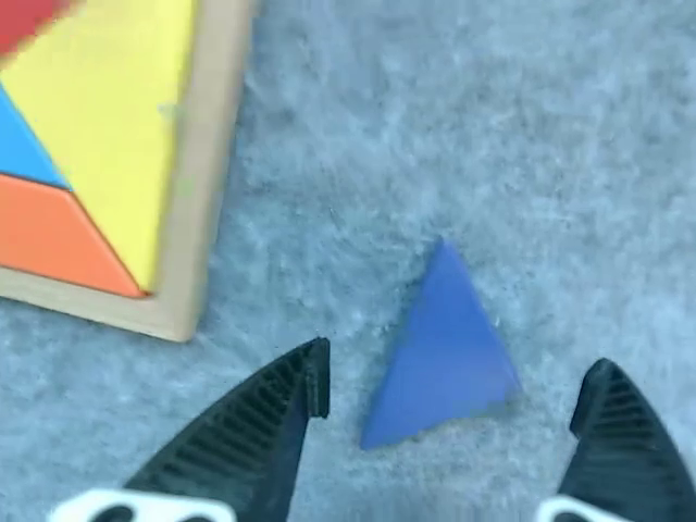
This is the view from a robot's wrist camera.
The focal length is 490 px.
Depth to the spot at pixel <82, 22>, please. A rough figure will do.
~0.12 m

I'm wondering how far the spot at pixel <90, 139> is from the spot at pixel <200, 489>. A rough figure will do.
~0.09 m

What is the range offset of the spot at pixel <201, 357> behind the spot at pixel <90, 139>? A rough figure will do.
~0.02 m

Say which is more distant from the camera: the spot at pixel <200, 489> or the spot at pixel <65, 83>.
the spot at pixel <65, 83>

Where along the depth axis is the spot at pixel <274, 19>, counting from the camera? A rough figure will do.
~0.12 m

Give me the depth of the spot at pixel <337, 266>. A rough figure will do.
~0.13 m

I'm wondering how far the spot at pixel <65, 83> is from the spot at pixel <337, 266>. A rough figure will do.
~0.08 m

